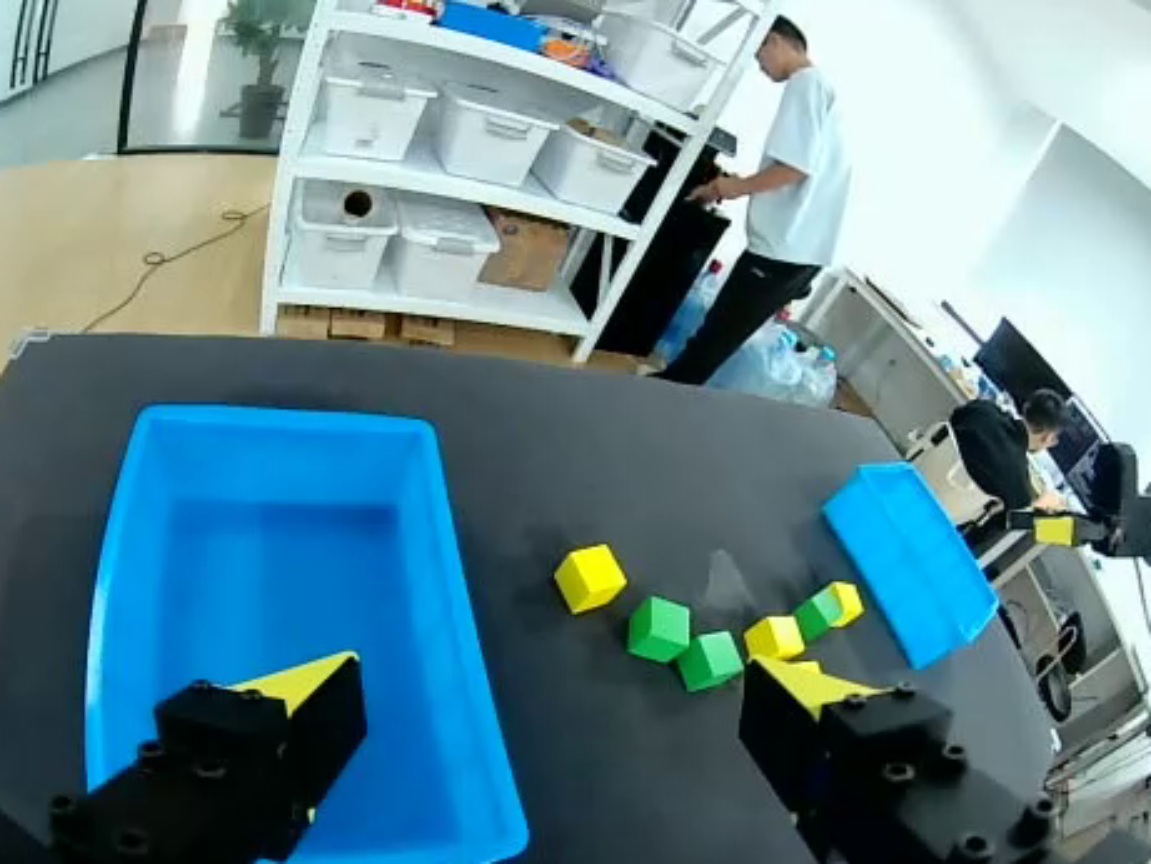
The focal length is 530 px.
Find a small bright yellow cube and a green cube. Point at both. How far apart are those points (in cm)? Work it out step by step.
Small bright yellow cube: pixel (852, 603), depth ≈ 40.9 cm
Green cube: pixel (657, 633), depth ≈ 31.2 cm
Difference across the image ≈ 20.6 cm
Depth difference = 40.9 - 31.2 = 9.7 cm
Straight-line distance = √(difference across the image² + depth difference²) = √(20.6² + 9.7²) = 22.8 cm
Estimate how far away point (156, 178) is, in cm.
173.4
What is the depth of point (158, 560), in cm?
22.6
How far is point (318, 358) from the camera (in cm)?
38.7
